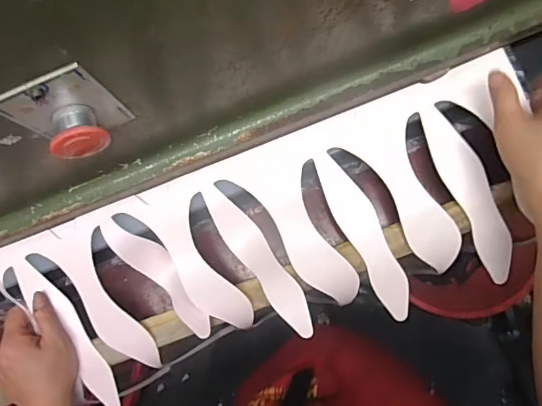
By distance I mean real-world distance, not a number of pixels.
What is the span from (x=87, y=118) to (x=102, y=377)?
0.937 ft

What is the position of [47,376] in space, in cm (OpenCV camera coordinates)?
(-21.6, 16.7, 40.0)

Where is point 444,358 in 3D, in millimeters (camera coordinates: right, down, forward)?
(462, 422, 1232)

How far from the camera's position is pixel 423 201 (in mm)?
437

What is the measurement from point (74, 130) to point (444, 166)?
0.34 meters

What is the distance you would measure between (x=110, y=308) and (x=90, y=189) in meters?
0.13

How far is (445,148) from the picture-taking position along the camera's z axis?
0.44m

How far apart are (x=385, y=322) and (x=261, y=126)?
0.94 m

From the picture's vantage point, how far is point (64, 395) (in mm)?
407

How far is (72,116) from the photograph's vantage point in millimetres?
274

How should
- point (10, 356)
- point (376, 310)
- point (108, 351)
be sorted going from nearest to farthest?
point (10, 356), point (108, 351), point (376, 310)

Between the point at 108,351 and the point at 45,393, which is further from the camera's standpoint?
the point at 108,351

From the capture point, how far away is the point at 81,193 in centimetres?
41.2

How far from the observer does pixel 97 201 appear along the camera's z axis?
0.42 metres

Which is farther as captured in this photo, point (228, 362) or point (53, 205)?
point (228, 362)

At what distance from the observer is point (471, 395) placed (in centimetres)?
119.4

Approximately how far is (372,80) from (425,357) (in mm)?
1043

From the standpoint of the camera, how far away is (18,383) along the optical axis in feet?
1.31

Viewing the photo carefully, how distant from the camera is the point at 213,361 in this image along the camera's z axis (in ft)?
4.19

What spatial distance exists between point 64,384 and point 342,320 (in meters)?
0.91

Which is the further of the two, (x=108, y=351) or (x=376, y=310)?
(x=376, y=310)

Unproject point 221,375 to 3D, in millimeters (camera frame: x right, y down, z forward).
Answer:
(-147, 503, 1261)

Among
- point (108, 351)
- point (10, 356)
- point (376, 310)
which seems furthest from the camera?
point (376, 310)
